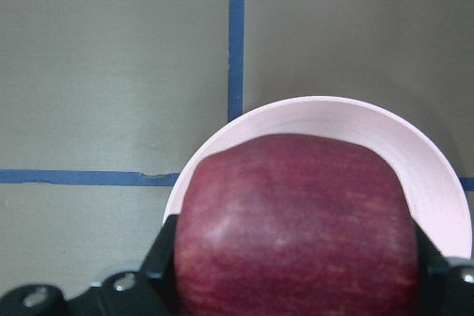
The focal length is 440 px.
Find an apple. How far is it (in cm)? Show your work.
Position in the image: (296, 244)
Edge pixels: (175, 243), (415, 243)
Span in pixels = 415 − 175 = 240 px
Real span ≈ 6.7 cm
Distance = focal length × real span ÷ span in pixels = 440 × 6.7 ÷ 240 = 12.3 cm
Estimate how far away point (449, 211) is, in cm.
28.3
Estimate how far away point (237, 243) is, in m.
0.118
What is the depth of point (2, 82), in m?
0.290
